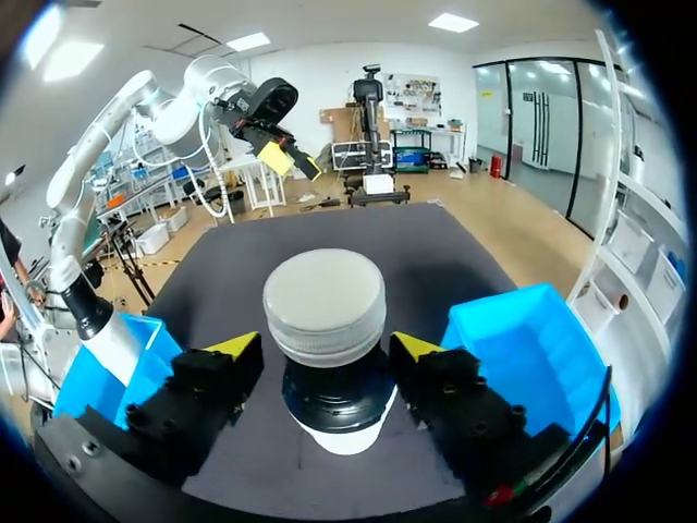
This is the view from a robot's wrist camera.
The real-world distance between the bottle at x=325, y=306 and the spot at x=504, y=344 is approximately 28.1 cm.
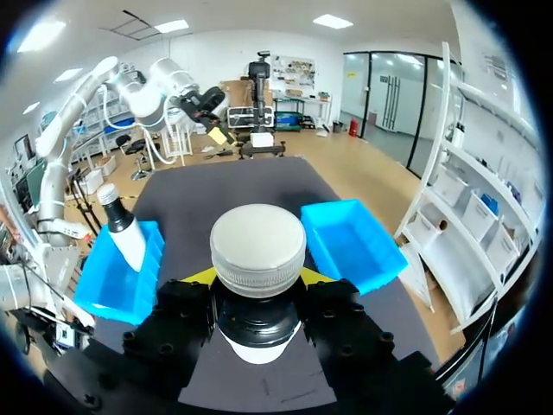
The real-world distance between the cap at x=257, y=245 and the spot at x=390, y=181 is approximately 287.7 cm.
